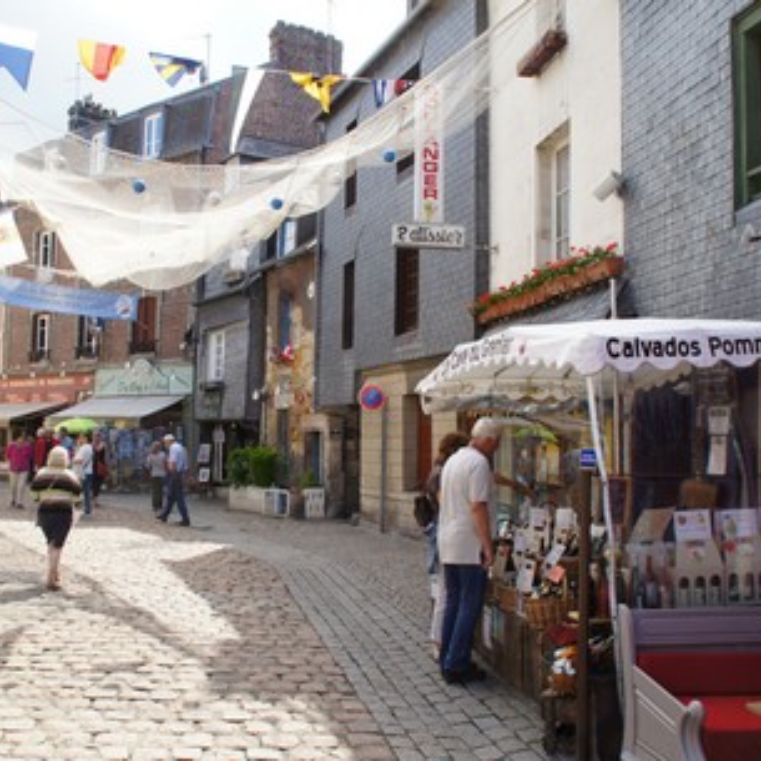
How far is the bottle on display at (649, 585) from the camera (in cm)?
430.9
